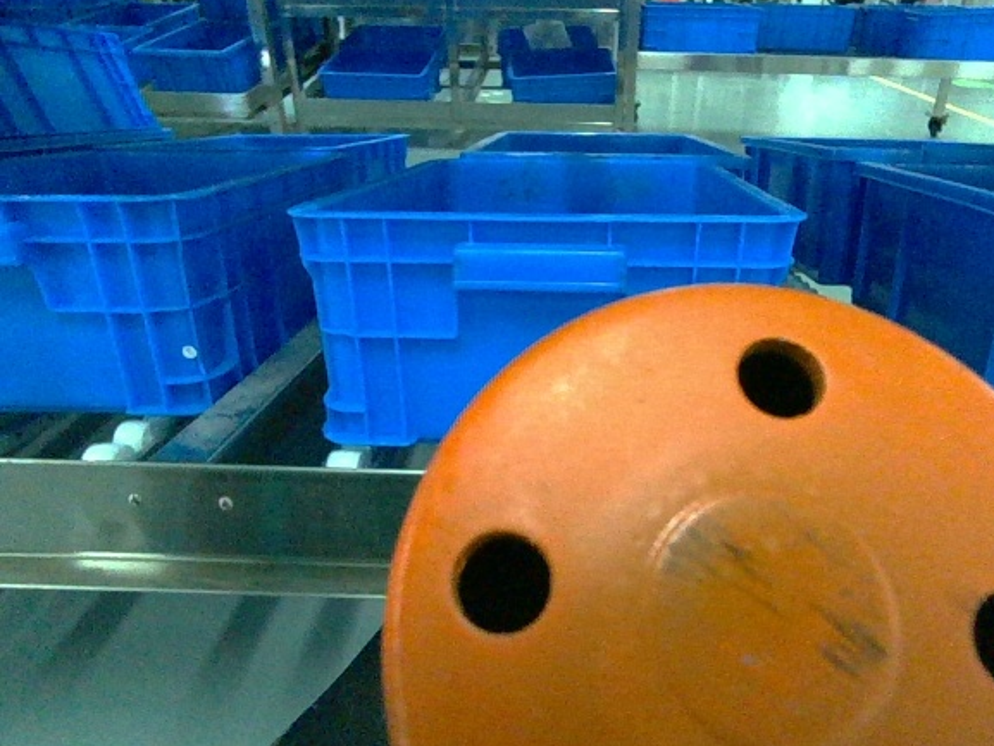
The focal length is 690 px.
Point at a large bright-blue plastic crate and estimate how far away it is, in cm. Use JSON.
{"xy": [445, 264], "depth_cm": 42.3}
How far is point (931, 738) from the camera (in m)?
0.062
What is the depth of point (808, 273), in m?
0.916
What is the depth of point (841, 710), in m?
0.063
